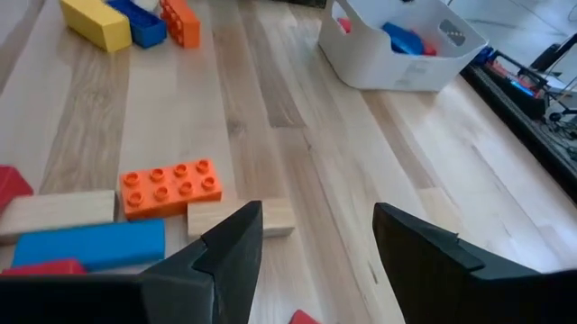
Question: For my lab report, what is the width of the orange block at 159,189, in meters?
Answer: 0.035m.

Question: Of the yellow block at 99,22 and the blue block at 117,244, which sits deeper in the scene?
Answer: The yellow block.

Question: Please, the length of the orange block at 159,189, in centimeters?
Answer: 6.3cm.

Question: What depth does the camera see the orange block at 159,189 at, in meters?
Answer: 0.197m.

